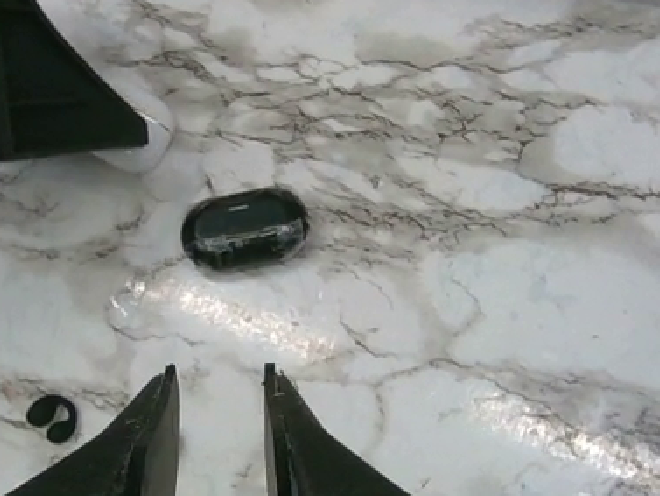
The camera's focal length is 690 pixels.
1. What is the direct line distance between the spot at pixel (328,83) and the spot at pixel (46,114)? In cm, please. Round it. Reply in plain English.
16 cm or so.
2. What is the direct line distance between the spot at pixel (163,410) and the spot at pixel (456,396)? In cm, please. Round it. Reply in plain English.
24 cm or so.
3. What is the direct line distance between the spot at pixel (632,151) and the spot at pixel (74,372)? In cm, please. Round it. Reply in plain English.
31 cm or so.
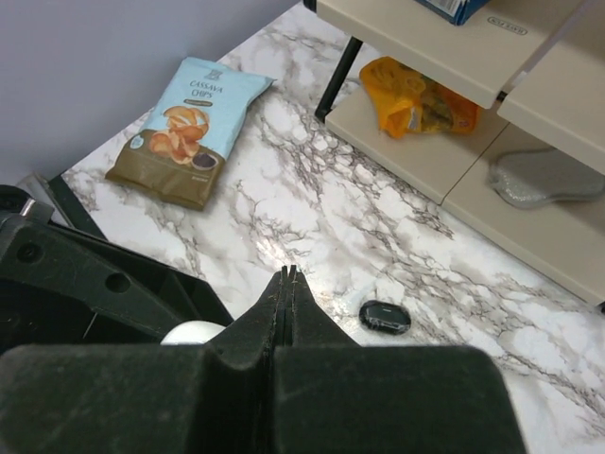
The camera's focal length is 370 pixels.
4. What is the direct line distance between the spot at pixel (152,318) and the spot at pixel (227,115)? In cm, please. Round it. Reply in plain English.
51 cm or so.
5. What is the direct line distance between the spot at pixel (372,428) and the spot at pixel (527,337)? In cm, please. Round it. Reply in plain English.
54 cm or so.
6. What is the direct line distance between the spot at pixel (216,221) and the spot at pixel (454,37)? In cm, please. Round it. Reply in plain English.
40 cm or so.
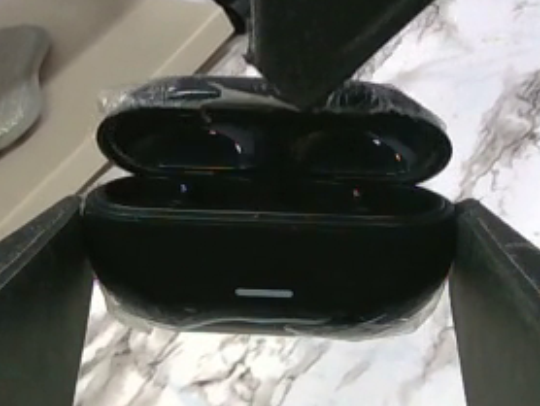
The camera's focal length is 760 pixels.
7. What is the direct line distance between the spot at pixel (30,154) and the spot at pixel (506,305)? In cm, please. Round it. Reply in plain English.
44 cm or so.
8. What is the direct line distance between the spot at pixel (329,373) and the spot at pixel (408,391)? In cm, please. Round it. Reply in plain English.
4 cm or so.
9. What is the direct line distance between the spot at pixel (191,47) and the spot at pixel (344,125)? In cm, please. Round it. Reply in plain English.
41 cm or so.
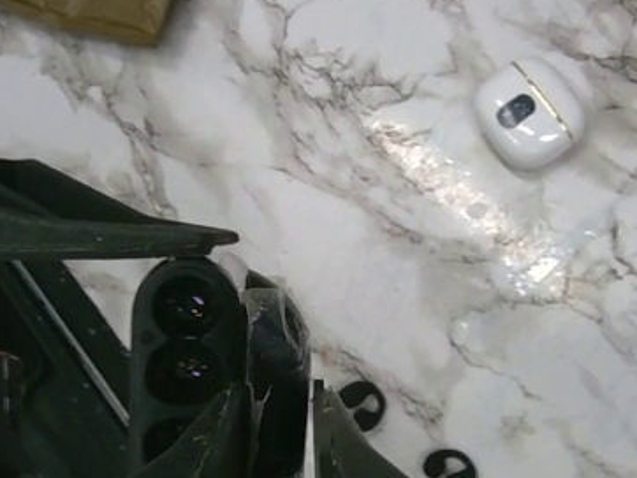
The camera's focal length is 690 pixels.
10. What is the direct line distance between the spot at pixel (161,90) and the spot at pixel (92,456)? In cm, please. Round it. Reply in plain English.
23 cm or so.
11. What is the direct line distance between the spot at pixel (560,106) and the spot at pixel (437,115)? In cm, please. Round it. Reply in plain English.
7 cm or so.
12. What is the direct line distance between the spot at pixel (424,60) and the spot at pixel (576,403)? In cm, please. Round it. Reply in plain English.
20 cm or so.
